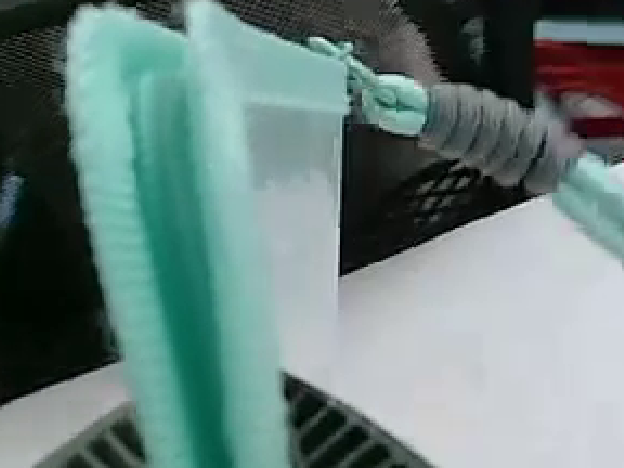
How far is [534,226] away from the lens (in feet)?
1.681

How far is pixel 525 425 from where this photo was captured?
0.406 m

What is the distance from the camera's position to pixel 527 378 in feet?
1.400

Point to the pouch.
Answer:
(289, 183)

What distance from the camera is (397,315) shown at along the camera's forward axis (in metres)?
0.483

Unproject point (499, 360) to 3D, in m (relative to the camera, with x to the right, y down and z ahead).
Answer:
(0.083, 0.056, 0.440)

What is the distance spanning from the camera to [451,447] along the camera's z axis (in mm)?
407

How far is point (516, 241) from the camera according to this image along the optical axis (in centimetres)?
50.6

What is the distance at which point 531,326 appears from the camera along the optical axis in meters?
0.452

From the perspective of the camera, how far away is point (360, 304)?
498 millimetres
